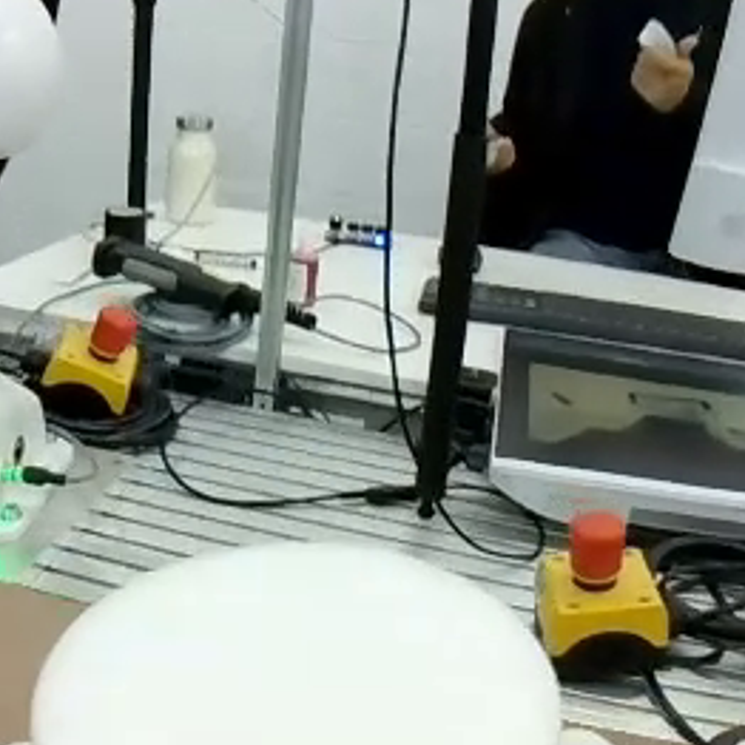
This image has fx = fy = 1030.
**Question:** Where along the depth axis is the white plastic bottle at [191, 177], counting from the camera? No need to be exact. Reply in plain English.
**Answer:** From the lens, the white plastic bottle at [191, 177] is about 58 inches away.

